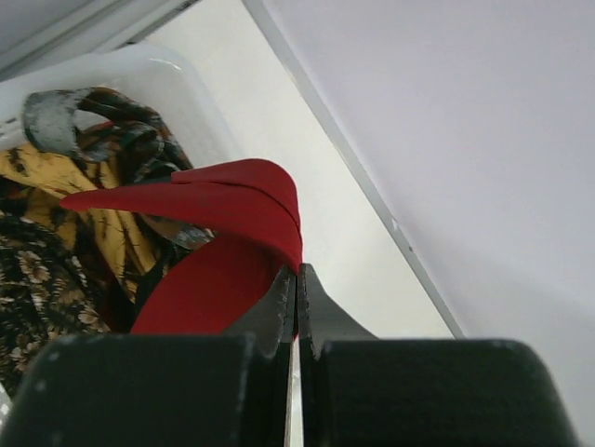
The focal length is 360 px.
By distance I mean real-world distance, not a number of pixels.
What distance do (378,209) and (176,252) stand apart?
350 millimetres

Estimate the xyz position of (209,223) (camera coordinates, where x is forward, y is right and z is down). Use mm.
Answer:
(137, -34, -1)

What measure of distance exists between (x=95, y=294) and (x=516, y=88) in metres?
0.386

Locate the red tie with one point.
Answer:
(232,214)

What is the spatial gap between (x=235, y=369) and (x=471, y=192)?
18.01 inches

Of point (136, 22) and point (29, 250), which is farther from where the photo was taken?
point (136, 22)

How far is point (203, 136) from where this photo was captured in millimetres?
305

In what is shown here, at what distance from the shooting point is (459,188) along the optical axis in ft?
1.453

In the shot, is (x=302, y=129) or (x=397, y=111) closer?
(x=397, y=111)

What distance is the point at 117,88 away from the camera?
0.260m

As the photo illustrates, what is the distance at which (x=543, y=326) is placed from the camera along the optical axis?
1.785ft

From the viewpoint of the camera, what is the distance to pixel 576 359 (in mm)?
552

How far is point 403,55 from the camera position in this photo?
357 mm

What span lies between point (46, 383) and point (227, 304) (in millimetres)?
123

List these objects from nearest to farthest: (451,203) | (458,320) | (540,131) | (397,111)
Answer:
(540,131), (397,111), (451,203), (458,320)

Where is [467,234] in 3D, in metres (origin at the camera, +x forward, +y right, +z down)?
(0.500, 0.230, 0.011)

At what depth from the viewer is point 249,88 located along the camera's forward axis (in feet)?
1.406

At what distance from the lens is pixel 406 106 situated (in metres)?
0.403
